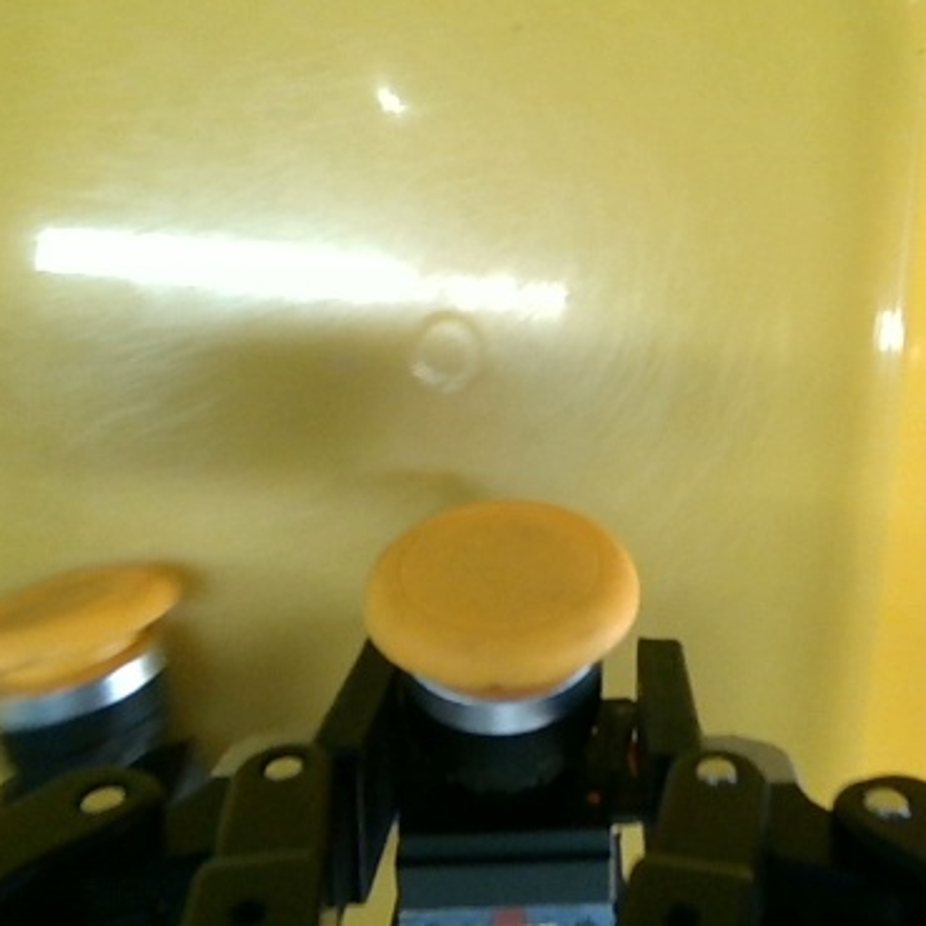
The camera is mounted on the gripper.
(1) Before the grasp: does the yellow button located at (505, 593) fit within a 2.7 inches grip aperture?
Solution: yes
